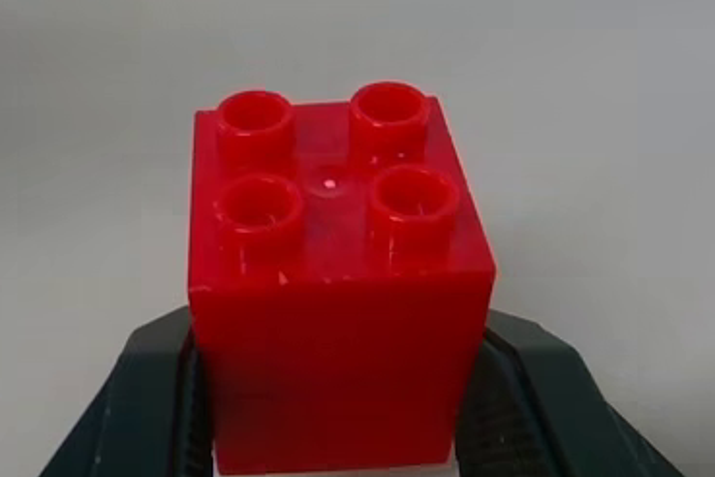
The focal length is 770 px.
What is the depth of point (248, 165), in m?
0.087
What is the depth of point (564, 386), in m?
0.071
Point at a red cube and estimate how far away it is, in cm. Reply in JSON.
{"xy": [340, 260], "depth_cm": 7.7}
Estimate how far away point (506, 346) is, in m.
0.078
